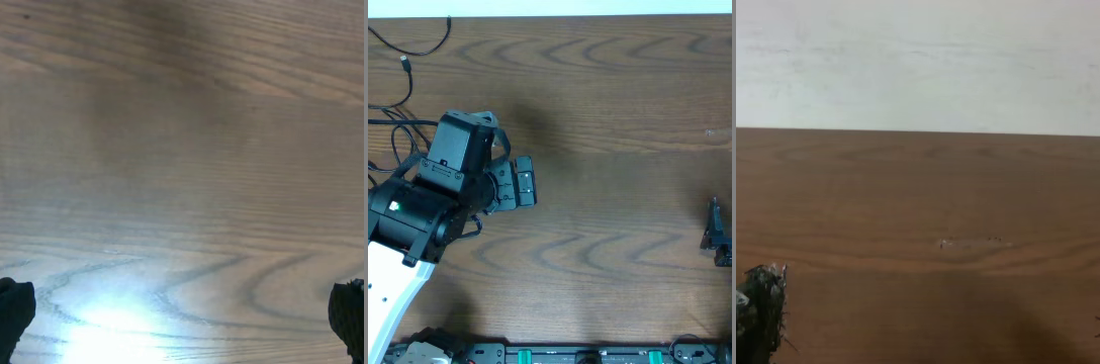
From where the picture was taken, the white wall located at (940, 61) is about 0.552 meters away.
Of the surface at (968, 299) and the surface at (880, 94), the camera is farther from the surface at (880, 94).
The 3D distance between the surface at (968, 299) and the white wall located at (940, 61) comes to 0.403 meters.
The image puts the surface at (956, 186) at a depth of 0.458 meters.
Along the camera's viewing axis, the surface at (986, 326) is 0.273 meters out.
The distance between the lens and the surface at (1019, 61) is 0.546 meters.
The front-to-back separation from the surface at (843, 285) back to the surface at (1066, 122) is 0.284 meters.
